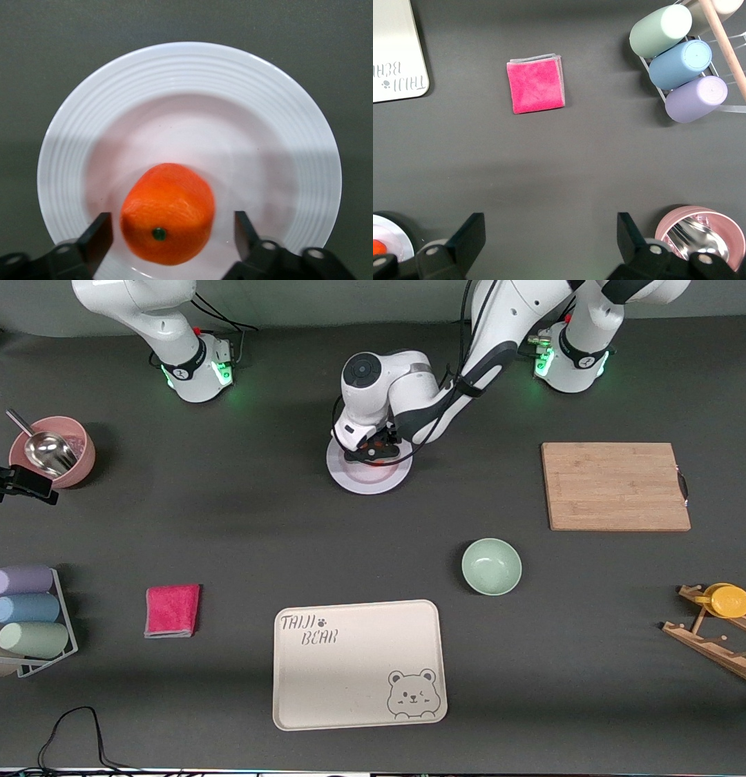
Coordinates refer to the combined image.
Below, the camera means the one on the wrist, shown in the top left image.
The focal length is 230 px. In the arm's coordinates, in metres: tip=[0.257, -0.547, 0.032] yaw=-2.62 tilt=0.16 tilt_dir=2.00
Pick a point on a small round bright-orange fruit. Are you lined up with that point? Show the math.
Small round bright-orange fruit: at (168, 220)
Going straight down, the gripper lands at: (174, 227)
Gap right in the image ≈ -0.001 m
Gap up in the image ≈ 0.022 m
Image right, in the arm's axes = (cos(yaw), sin(yaw)) = (cos(-2.62), sin(-2.62)) = (-0.867, -0.498)
Image up, in the arm's axes = (-sin(yaw), cos(yaw)) = (0.498, -0.867)
Move = gap right * image right + gap up * image up = -0.001 * (-0.867, -0.498) + 0.022 * (0.498, -0.867) = (0.012, -0.019) m
New position = tip + move = (0.257, -0.547) + (0.012, -0.019) = (0.269, -0.566) m
Distance to move = sqrt(0.012^2 + (-0.019)^2) = 0.022 m
Lined up (within 0.02 m)? 0.022 >= 0.02, so no
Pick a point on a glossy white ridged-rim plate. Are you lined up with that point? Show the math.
Glossy white ridged-rim plate: at (87, 117)
Going straight down, the gripper lands at: (174, 227)
Gap right in the image ≈ -0.057 m
Gap up in the image ≈ 0.081 m
Image right, in the arm's axes = (cos(yaw), sin(yaw)) = (cos(-2.62), sin(-2.62)) = (-0.867, -0.498)
Image up, in the arm's axes = (-sin(yaw), cos(yaw)) = (0.498, -0.867)
Move = gap right * image right + gap up * image up = -0.057 * (-0.867, -0.498) + 0.081 * (0.498, -0.867) = (0.090, -0.042) m
New position = tip + move = (0.257, -0.547) + (0.090, -0.042) = (0.347, -0.589) m
Distance to move = sqrt(0.090^2 + (-0.042)^2) = 0.099 m
Lined up (within 0.02 m)? 0.099 >= 0.02, so no
